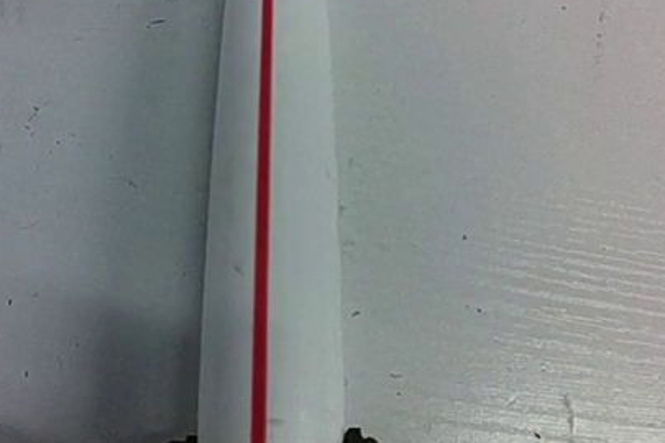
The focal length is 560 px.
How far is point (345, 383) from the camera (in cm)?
10.6
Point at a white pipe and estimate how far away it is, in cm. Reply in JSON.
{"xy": [302, 425], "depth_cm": 8.8}
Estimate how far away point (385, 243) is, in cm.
11.9
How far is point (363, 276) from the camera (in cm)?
11.6
